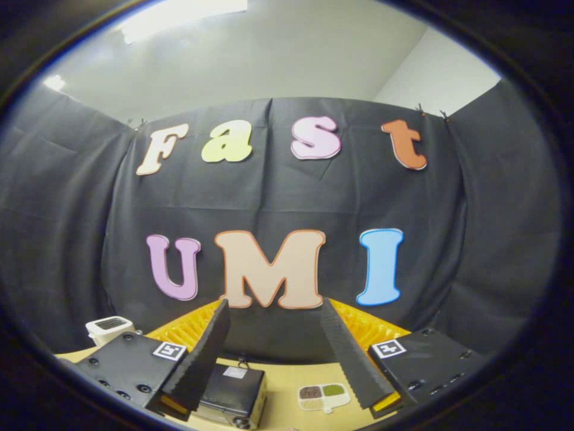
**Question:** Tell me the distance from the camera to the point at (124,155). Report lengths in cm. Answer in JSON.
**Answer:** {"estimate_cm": 76.0}

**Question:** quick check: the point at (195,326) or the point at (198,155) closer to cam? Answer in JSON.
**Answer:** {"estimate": "point at (195,326)"}

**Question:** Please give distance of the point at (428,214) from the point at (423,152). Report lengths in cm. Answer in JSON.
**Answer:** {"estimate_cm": 31.6}

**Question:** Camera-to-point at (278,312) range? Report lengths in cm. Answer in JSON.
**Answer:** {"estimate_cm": 58.1}

